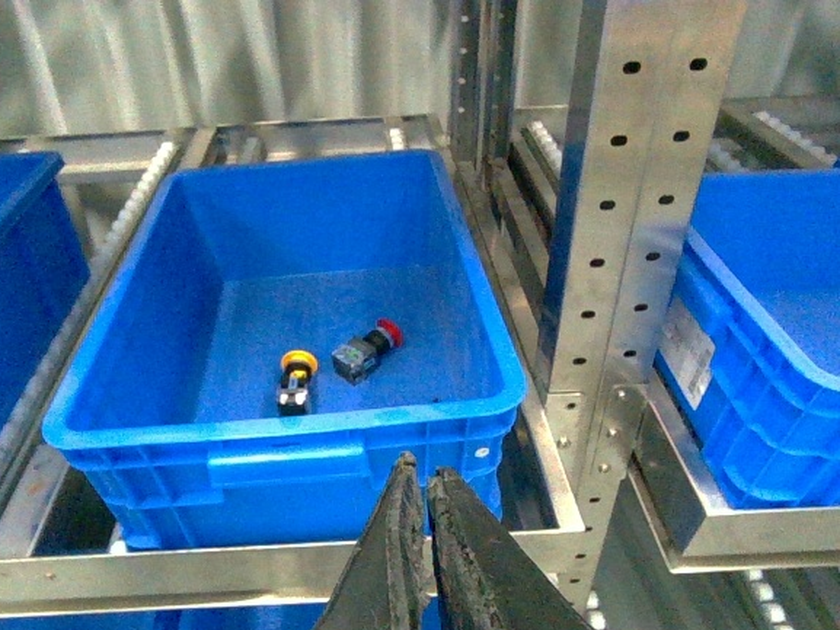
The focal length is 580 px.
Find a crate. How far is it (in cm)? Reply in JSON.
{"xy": [217, 457], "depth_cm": 37.8}
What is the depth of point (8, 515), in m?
0.496
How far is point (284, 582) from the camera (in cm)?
48.2
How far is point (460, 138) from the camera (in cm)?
107.0
